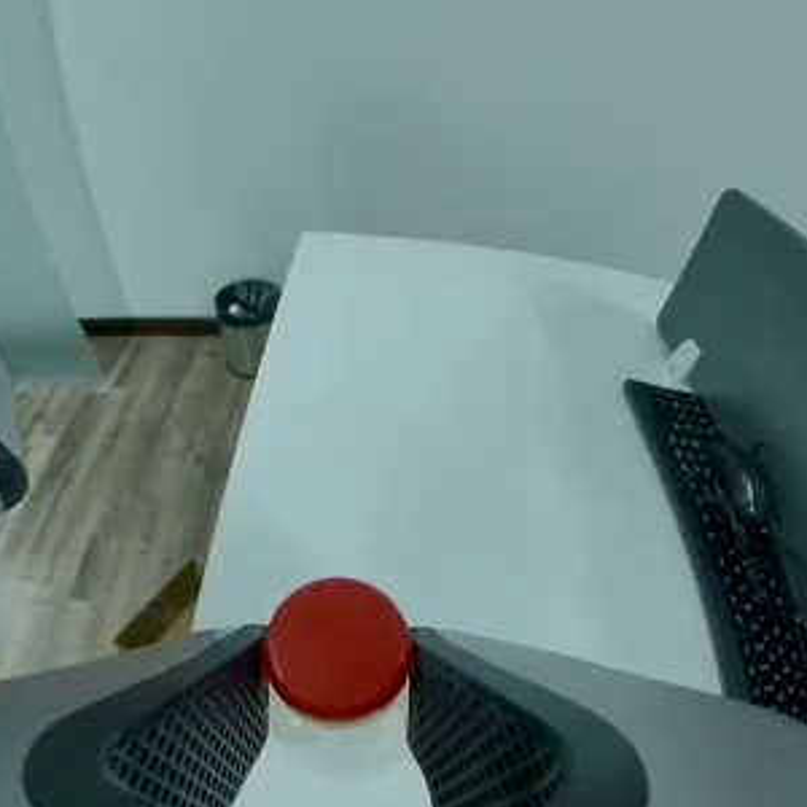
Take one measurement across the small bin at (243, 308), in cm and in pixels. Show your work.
True size ≈ 32.0 cm
Edges: (228, 363), (253, 281)
Size in the image = √((253 − 228)² + (363 − 281)²) = 86 px
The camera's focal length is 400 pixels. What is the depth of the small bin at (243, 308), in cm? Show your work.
Depth = focal length × true size ÷ size in the image = 400 × 32.0 ÷ 86 = 148.8 cm
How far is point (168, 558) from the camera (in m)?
1.07
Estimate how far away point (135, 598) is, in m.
0.99
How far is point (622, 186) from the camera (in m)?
1.09
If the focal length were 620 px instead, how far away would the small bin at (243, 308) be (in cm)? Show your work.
Depth = focal length × true size ÷ size in the image = 620 × 32.0 ÷ 86 = 230.7 cm
